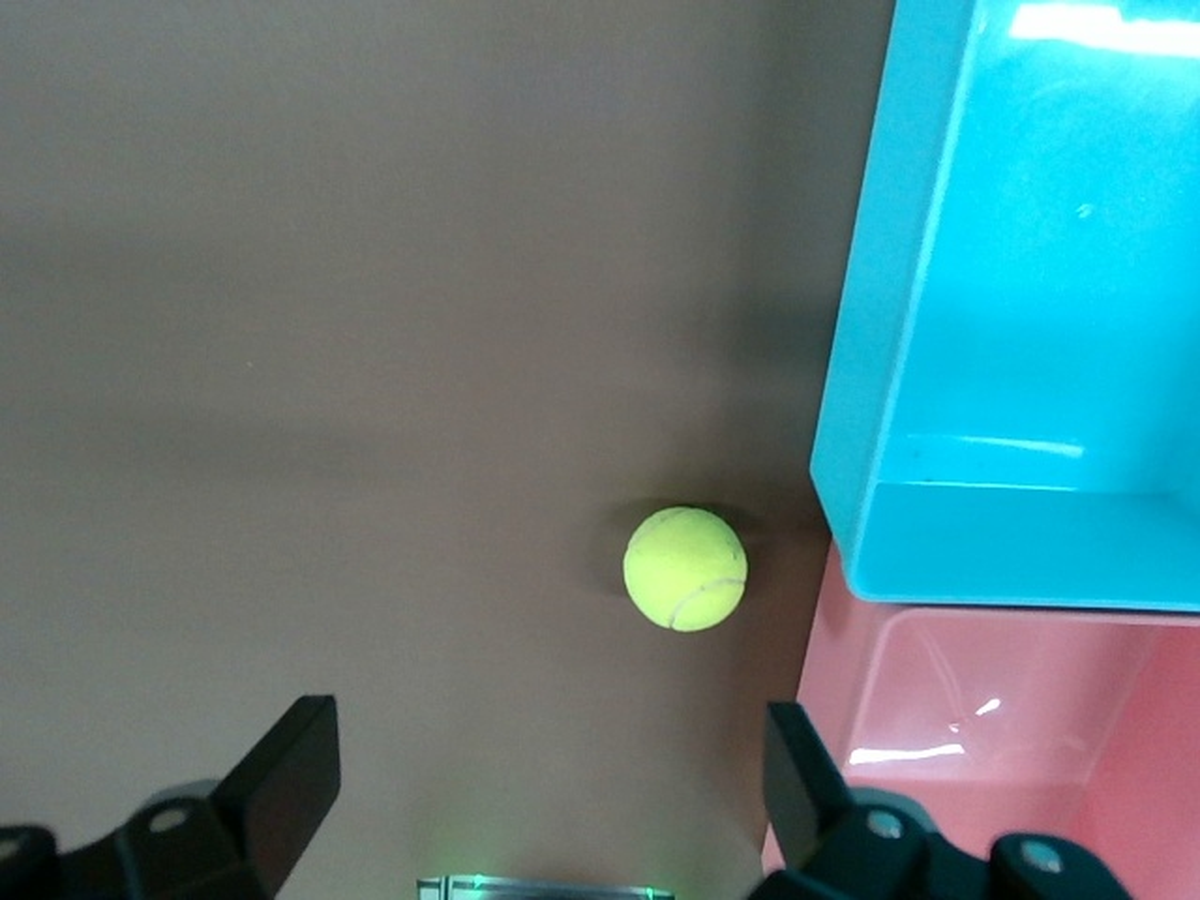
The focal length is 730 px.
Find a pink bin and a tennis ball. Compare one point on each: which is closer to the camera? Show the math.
Pink bin: at (1019, 720), depth ≈ 48.5 cm
Tennis ball: at (685, 557), depth ≈ 38.9 cm
Compare the depths: 38.9 < 48.5
Closer to the camera: tennis ball
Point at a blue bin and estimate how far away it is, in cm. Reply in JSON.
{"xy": [1005, 458], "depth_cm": 41.1}
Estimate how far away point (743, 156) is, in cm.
34.4
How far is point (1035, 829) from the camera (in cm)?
52.7
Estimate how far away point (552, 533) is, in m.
0.42
